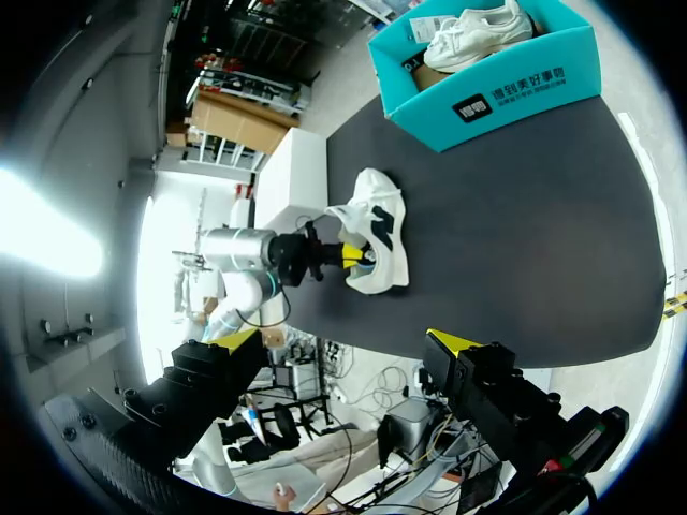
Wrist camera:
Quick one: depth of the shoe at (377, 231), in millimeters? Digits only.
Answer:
444
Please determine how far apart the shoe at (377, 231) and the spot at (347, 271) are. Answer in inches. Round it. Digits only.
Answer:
8
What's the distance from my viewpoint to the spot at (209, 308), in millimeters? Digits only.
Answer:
3562
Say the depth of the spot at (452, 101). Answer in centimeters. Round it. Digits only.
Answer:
26
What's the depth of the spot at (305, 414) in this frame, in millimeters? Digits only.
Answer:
2063
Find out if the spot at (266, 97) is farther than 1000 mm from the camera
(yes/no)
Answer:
Yes.
